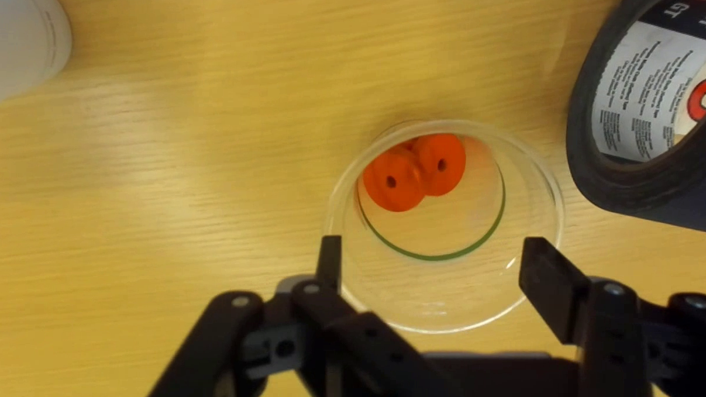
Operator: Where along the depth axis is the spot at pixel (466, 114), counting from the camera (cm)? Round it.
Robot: 26 centimeters.
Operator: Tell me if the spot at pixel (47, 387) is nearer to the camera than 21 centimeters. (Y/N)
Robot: N.
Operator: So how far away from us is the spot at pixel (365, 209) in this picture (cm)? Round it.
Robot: 29 centimeters.
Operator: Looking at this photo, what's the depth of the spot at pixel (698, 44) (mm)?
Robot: 215 millimeters.
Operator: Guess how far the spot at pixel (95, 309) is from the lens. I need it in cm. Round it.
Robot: 32 centimeters.
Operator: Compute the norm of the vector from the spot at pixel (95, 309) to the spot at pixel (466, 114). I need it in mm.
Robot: 300 millimeters.
